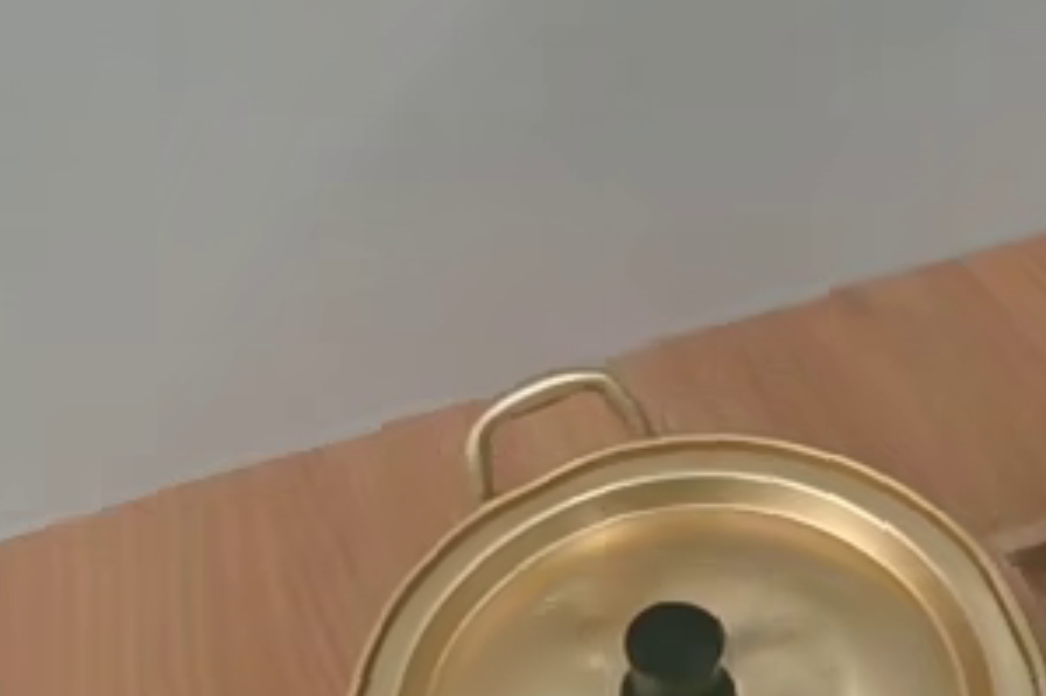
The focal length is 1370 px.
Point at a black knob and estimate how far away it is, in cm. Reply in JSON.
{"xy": [680, 694], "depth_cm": 30.7}
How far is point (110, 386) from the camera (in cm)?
45.8
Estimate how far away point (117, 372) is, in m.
0.455
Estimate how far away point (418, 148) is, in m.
0.426
